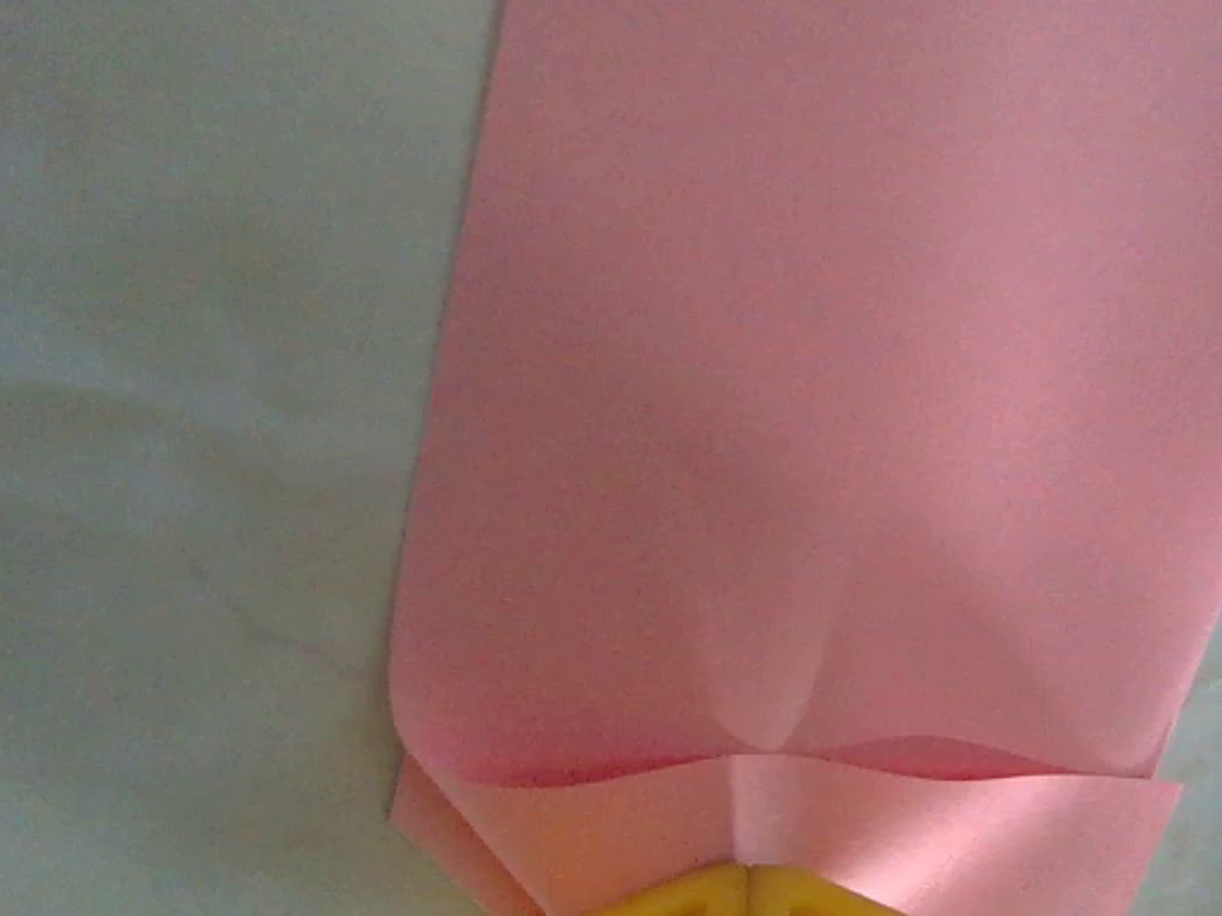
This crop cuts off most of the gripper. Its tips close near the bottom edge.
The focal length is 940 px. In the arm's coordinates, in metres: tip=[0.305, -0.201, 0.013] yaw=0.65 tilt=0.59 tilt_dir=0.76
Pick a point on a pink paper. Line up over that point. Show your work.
Pink paper: pixel (888, 328)
Going straight down, the gripper lands at: (739, 904)
Offset right in the picture ≈ 0.014 m
Offset up in the picture ≈ 0.056 m
Picture right, in the arm's axes = (cos(yaw), sin(yaw)) = (cos(0.65), sin(0.65)) = (0.796, 0.605)
Picture up, in the arm's axes = (-sin(yaw), cos(yaw)) = (-0.605, 0.796)
Move = offset right · picture right + offset up · picture up = 0.014 · (0.796, 0.605) + 0.056 · (-0.605, 0.796) = (-0.023, 0.053) m
Target = tip + move = (0.305, -0.201) + (-0.023, 0.053) = (0.282, -0.148) m
Length of the move = √((-0.023)² + 0.053²) = 0.058 m
Lined up before the move (within 0.02 m)? 0.058 ≥ 0.02, so no
